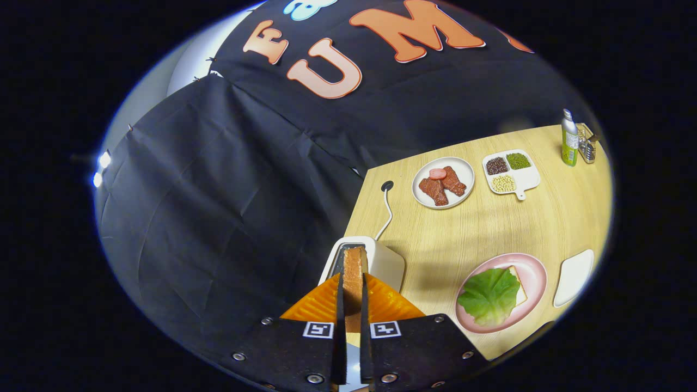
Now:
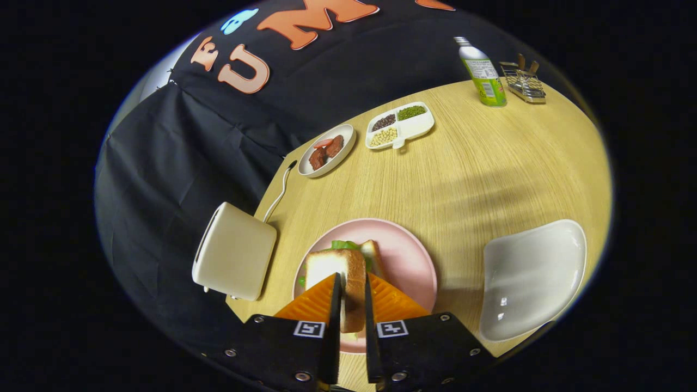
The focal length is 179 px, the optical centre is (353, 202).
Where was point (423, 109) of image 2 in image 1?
[527, 159]
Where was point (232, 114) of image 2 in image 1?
[300, 118]
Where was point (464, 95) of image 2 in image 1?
[549, 147]
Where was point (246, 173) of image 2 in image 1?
[315, 184]
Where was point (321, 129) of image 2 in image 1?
[402, 148]
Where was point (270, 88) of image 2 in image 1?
[356, 97]
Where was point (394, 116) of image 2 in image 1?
[504, 161]
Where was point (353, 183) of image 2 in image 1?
[485, 221]
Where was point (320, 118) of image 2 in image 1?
[406, 136]
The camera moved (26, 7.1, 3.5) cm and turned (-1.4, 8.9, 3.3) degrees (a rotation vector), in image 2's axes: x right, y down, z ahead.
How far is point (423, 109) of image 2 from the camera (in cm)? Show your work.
In image 1: (527, 159)
Lens distortion: too large to triangulate
Estimated depth ~ 32.4 cm
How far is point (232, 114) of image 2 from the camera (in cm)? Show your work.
In image 1: (300, 118)
Lens distortion: too large to triangulate
Estimated depth ~ 74.0 cm
